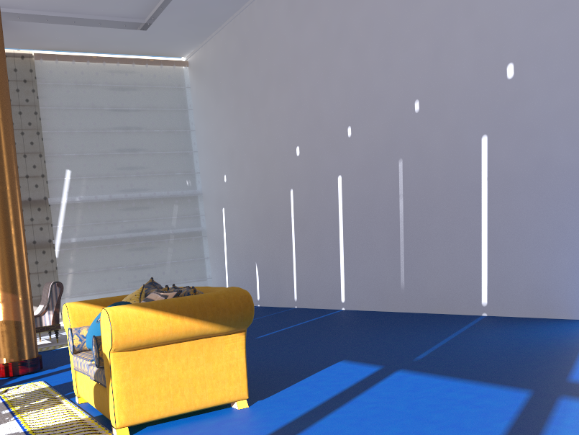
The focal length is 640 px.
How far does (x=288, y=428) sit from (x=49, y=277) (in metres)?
10.7

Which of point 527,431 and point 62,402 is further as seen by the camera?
point 62,402

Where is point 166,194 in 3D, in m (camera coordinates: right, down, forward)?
(-2.81, -0.52, 14.58)

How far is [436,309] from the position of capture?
8.48m

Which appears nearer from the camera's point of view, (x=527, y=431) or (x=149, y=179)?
(x=527, y=431)

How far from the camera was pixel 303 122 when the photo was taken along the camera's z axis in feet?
36.1

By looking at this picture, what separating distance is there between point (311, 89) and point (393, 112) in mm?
2133

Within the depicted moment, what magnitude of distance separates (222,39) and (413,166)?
6451 millimetres

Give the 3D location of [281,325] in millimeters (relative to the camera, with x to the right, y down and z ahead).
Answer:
(-113, 1550, 9071)

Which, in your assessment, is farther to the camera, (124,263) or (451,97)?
(124,263)

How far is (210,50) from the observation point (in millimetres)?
14048

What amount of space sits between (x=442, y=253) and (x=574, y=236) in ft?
6.36

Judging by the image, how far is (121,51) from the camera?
14247mm

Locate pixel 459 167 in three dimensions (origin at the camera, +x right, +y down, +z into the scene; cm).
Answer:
(211, -62, 797)

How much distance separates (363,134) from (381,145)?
0.45 metres

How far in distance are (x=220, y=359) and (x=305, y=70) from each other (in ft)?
24.3

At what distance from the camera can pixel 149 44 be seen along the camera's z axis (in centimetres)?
1400

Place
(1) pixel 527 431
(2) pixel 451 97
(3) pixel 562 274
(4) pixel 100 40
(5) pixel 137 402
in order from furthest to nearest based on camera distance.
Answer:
(4) pixel 100 40 → (2) pixel 451 97 → (3) pixel 562 274 → (5) pixel 137 402 → (1) pixel 527 431

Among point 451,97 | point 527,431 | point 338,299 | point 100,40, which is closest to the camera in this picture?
point 527,431

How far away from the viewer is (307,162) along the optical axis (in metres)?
11.0

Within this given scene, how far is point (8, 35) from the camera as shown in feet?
41.2

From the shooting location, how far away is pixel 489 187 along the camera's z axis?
7587mm

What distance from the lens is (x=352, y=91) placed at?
32.0 feet
